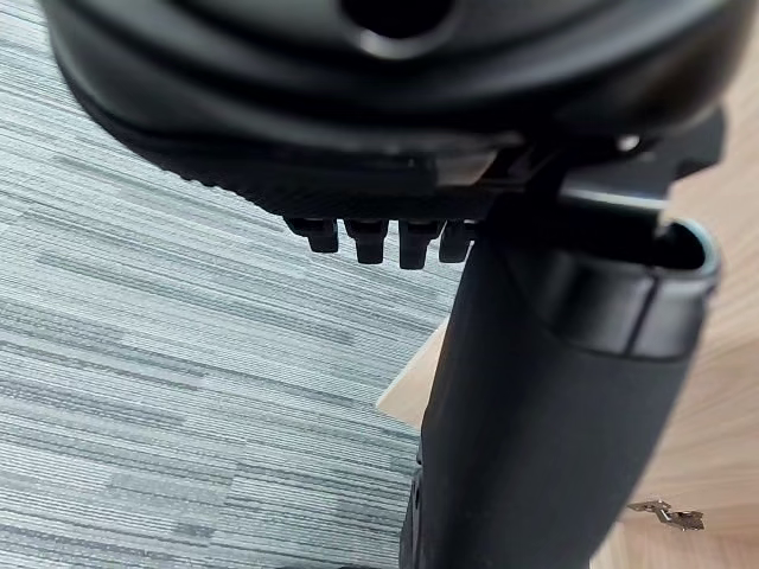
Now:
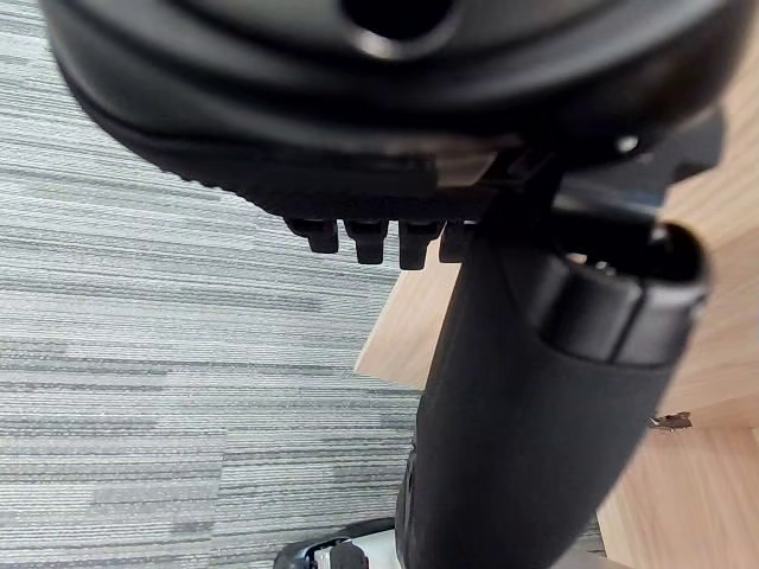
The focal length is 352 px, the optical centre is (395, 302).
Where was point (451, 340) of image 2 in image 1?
on the gripper
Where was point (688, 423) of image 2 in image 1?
[700, 525]
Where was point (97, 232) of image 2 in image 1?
[173, 240]
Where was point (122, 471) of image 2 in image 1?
[143, 460]
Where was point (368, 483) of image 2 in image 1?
[368, 523]
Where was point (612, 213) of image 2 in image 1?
on the gripper
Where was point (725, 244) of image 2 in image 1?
[743, 340]
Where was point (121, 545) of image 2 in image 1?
[124, 533]
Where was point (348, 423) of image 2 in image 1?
[358, 458]
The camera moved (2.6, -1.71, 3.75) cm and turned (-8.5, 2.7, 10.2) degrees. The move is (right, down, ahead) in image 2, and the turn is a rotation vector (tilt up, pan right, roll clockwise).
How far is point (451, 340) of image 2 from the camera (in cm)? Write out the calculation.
Match in image 1: it moves with the camera, so can't triangulate
Depth ≈ 6.0 cm
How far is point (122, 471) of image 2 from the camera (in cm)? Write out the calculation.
Match in image 1: (143, 460)
Lens distortion: small
Without the rotation = (143, 460) rotated by (8.5, -2.7, -10.2) degrees = (161, 446)
Shift in x = 161 - 122 = 39 px
Pixels from centre = 161 - 395 = -234 px
Depth = (focal length × move right - pixels from centre × move ahead) / shift = (352 × 2.6 - (-234) × 3.75) / 39 = (915.2 - (-877.5)) / 39 = 1792.7 / 39 = 46.0 cm
